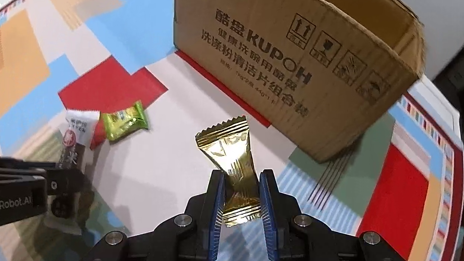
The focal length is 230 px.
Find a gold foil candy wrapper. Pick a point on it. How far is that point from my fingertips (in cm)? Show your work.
Where the fingertips would meet: pixel (243, 177), depth ≈ 12.9 cm
Gold foil candy wrapper: pixel (229, 152), depth ≈ 12.0 cm
Forward = object depth − fingertip depth = 12.0 − 12.9 = -0.9 cm
Right of the fingertips ≈ -0.8 cm
Down from the fingertips ≈ -1.7 cm
Distance = √(forward² + right² + down²) = √((-0.9)² + (-0.8)² + (-1.7)²) = 2.1 cm
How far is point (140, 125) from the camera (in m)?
0.207
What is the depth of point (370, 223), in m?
0.206
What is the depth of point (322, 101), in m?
0.178
